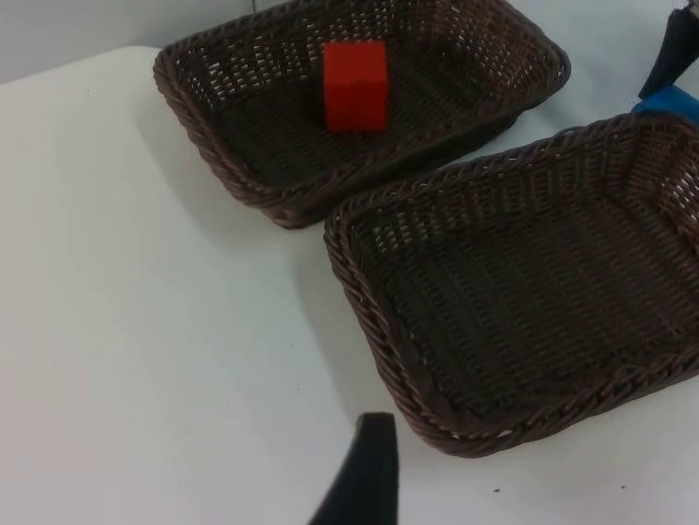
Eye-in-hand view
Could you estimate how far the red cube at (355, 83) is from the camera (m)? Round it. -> 0.51 m from the camera.
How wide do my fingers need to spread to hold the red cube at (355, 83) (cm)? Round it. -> Best guess: 5 cm.
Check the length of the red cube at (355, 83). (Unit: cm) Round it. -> around 7 cm
